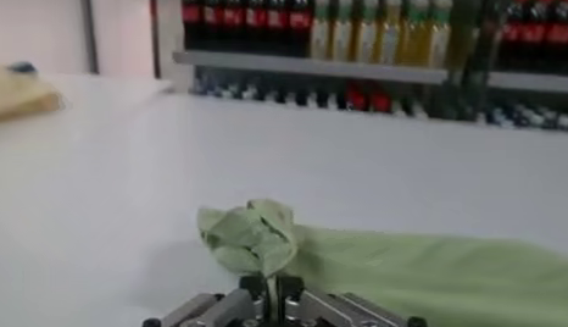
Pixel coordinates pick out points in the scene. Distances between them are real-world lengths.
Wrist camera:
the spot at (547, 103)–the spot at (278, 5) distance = 1.01 m
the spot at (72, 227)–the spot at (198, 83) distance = 1.31 m
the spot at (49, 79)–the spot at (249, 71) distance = 0.96 m
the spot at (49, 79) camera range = 0.63 m
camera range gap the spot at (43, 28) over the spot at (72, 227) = 1.45 m
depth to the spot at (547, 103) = 1.49 m
